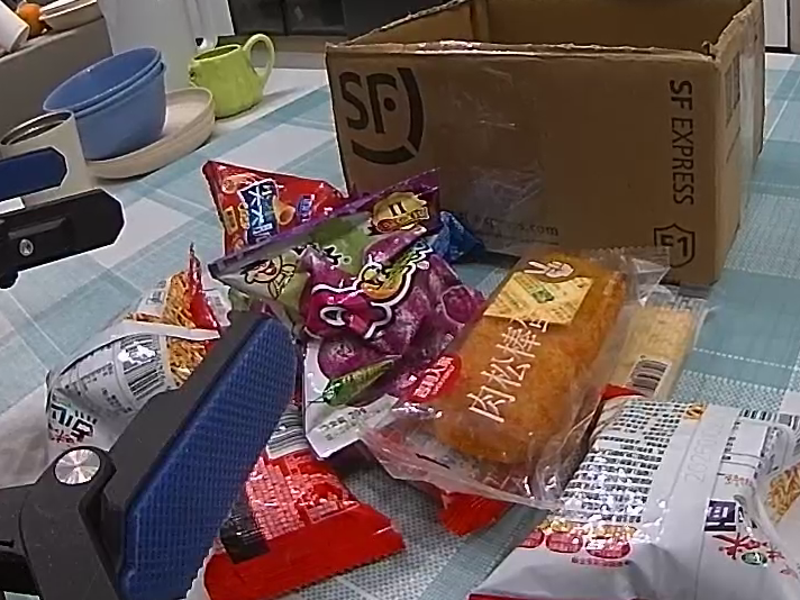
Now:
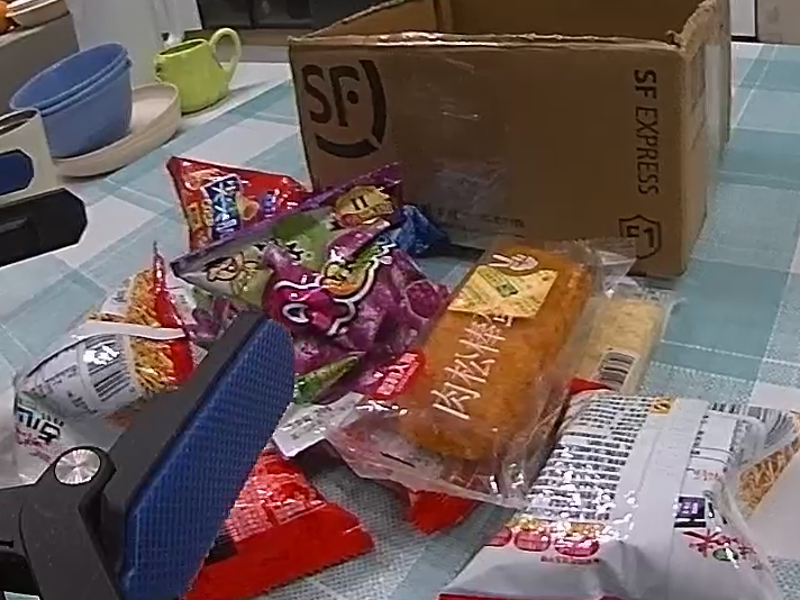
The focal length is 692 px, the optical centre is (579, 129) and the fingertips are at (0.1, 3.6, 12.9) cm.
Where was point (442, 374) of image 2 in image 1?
[478, 378]
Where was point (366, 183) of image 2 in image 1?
[404, 190]
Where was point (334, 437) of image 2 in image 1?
[369, 439]
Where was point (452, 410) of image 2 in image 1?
[488, 413]
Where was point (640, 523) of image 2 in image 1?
[671, 527]
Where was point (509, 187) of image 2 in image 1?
[544, 195]
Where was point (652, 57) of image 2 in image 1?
[688, 68]
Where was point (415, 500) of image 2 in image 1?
[448, 502]
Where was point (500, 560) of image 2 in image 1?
[531, 561]
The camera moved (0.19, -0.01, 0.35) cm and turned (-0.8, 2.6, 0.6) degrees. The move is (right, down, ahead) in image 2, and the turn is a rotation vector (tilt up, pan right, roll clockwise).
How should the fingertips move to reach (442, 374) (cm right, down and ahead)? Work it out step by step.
Same point in image 1: (478, 378)
Lens distortion: too large to triangulate
Depth by eye ≈ 19.6 cm
Right of the camera ≈ -4.1 cm
Down from the camera ≈ 7.4 cm
Offset = (right, down, depth) - fingertips = (-4.1, 7.4, 19.6) - (0.1, 3.6, 12.9) = (-4.2, 3.8, 6.7) cm
Would the fingertips close on that exact spot? no
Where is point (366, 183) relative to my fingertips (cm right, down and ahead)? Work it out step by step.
Same point in image 1: (404, 190)
Lens distortion: small
With the camera's turn undone = (404, 190) rotated by (0.8, -2.6, -0.6) degrees = (371, 183)
Parallax in x = 371 - 366 = 5 px, too small to triangulate
Depth by eye ≈ 26.7 cm
Right of the camera ≈ -8.5 cm
Down from the camera ≈ 2.2 cm
Offset = (right, down, depth) - fingertips = (-8.5, 2.2, 26.7) - (0.1, 3.6, 12.9) = (-8.6, -1.4, 13.8) cm
Would the fingertips close on that exact spot? no
